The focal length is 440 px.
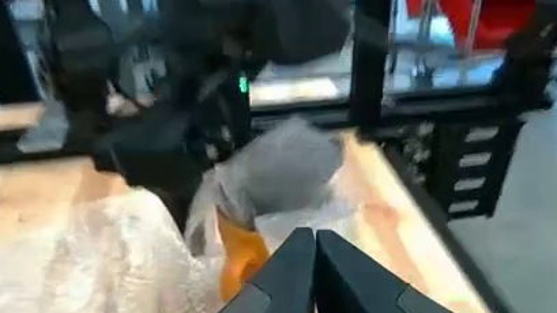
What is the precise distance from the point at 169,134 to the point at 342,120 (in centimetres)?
37.9

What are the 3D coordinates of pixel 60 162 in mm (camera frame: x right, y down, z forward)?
(-274, 8, 550)

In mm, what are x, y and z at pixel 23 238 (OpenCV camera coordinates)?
(-251, 81, 427)

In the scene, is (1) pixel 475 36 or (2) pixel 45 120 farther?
(1) pixel 475 36

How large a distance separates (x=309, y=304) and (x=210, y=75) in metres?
0.21

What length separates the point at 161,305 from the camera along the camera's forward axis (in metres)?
0.35

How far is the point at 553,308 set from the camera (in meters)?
1.23

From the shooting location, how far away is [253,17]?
8.54 inches

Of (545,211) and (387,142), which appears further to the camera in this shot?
(545,211)

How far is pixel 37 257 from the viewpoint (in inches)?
15.89

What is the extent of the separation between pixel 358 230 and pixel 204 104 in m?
0.23

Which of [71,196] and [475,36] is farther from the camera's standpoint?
[475,36]

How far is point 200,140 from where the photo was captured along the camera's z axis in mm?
255

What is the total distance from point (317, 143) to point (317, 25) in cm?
6.6

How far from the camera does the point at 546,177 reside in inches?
69.12

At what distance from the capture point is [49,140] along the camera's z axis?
0.55 metres

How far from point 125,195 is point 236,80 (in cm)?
26.8

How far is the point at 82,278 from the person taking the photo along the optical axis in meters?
0.38

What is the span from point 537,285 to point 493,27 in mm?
1112

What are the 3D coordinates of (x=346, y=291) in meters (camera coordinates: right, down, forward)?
(0.012, 0.023, 0.075)

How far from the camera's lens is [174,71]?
0.874 ft

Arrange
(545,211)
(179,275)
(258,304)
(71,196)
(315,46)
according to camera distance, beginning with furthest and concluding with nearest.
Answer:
(545,211), (71,196), (179,275), (315,46), (258,304)

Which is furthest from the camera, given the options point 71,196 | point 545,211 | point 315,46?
point 545,211
